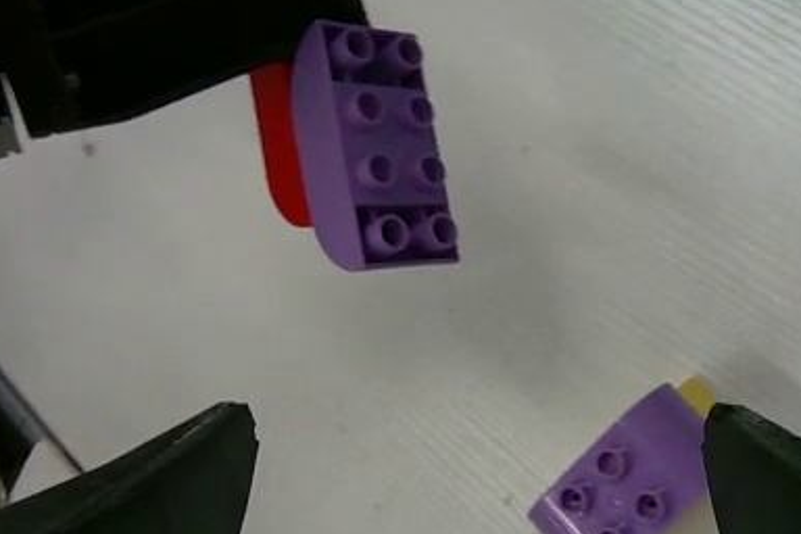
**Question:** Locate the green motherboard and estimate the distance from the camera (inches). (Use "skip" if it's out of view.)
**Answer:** skip

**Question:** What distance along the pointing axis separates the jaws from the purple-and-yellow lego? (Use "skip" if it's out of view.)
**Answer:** 1.1 inches

